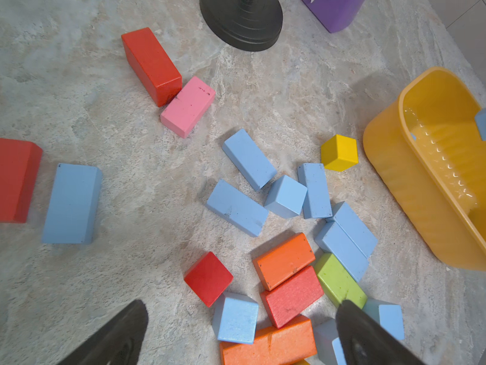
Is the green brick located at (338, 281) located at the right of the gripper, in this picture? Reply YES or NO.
YES
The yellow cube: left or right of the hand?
right
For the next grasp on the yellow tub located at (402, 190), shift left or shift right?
right
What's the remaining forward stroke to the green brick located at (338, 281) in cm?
8.4
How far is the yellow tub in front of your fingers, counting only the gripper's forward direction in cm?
16.4
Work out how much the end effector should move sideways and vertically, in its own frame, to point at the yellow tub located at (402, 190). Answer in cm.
right 19.7, then down 2.6
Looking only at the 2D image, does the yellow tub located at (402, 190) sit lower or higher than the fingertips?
higher
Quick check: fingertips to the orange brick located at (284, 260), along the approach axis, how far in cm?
8.4
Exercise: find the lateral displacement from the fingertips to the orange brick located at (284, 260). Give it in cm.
right 3.9
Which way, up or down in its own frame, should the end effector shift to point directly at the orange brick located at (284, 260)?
down
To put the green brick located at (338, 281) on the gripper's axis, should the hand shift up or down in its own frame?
down
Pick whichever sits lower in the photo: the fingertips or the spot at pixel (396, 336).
the spot at pixel (396, 336)
